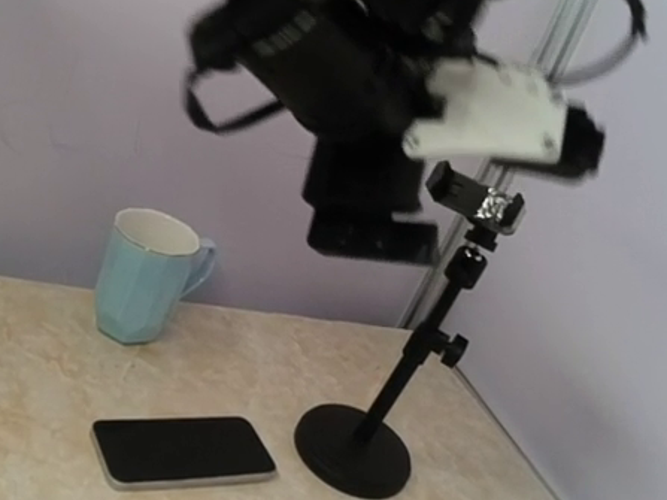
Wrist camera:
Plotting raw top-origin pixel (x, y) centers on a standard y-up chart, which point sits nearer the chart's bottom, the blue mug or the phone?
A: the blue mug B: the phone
A
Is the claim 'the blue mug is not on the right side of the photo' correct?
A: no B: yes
B
